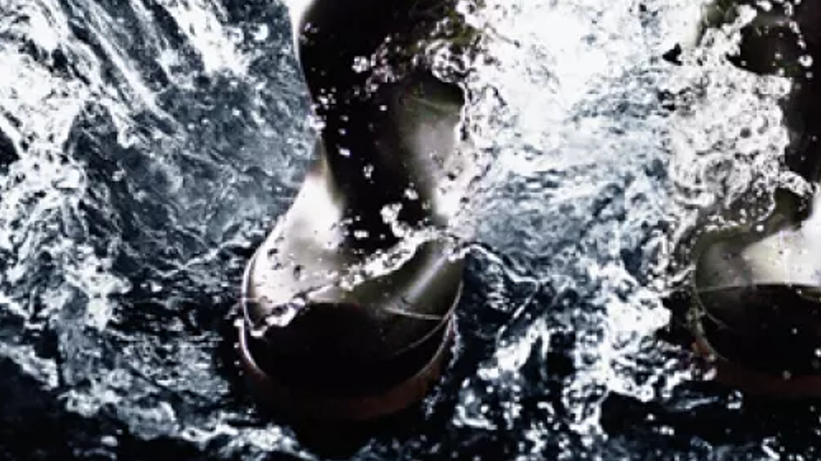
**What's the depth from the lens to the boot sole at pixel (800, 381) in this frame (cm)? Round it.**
135 cm

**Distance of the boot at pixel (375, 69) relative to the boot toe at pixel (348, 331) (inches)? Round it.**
5 in

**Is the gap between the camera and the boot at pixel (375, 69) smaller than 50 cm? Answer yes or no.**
No

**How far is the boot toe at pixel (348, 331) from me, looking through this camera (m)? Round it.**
1.32 m

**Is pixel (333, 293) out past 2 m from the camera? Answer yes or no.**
No

